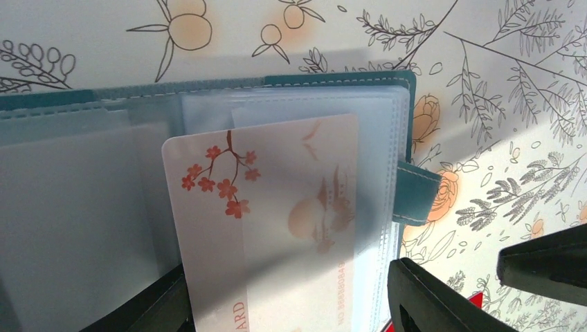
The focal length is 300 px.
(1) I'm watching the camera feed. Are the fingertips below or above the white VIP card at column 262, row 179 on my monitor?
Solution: below
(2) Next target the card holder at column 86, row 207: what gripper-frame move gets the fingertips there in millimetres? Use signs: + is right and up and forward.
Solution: -56, 29, -7
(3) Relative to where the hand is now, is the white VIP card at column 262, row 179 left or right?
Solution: left
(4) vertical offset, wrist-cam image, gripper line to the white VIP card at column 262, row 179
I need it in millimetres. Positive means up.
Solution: 34
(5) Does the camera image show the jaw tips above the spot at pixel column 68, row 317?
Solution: yes
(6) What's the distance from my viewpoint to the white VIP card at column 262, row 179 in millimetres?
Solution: 80
